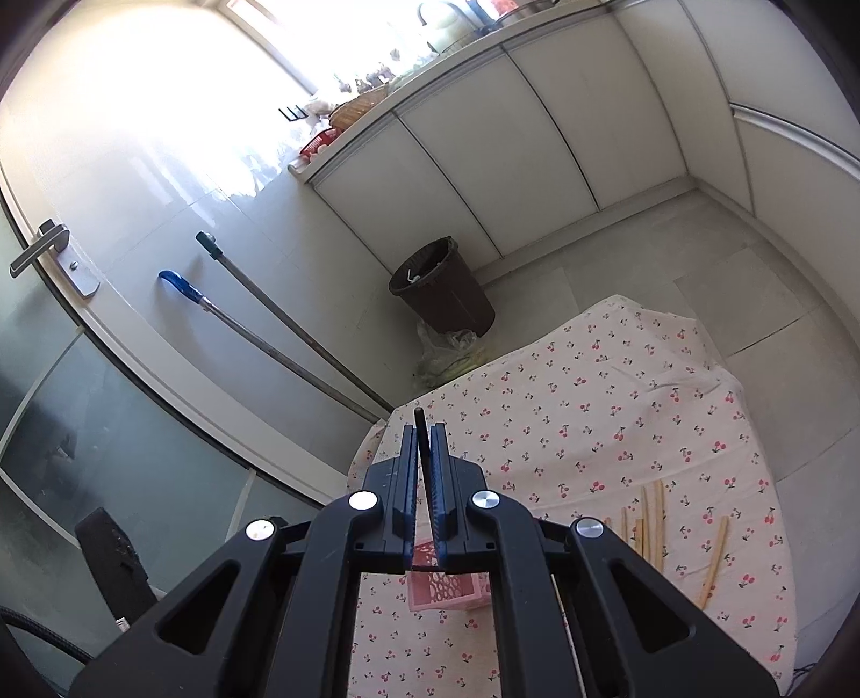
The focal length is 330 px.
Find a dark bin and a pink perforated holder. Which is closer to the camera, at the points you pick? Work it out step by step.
Dark bin: at (449, 299), depth ~ 98.8 cm
Pink perforated holder: at (431, 590), depth ~ 27.5 cm
Depths: 27.5 < 98.8
Closer to the camera: pink perforated holder
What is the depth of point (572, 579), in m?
0.061
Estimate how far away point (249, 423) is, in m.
0.487
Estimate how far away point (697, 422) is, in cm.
27.5
